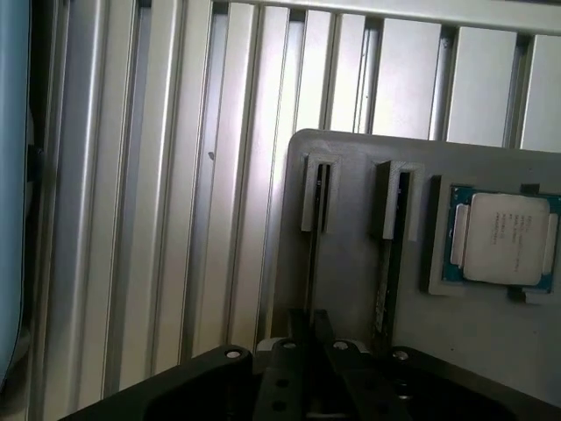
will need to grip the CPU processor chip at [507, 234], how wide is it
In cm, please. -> 3.7 cm
